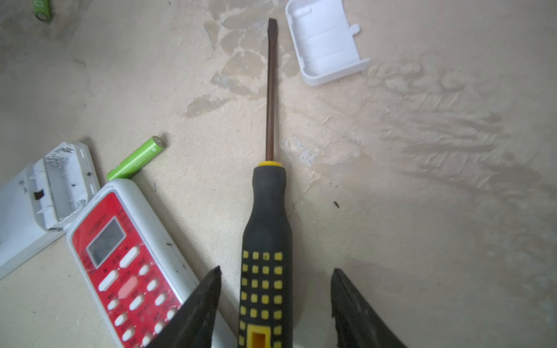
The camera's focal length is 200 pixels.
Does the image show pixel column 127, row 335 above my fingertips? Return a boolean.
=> False.
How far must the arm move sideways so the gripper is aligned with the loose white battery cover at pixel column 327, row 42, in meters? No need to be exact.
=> That's 0.03 meters right.
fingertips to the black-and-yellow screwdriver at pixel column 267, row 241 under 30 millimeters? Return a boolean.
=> true
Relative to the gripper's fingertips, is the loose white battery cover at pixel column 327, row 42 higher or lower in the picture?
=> In the picture, the loose white battery cover at pixel column 327, row 42 appears higher than the gripper's fingertips.
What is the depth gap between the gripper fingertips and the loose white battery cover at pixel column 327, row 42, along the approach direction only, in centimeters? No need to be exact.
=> Something like 8 centimeters.
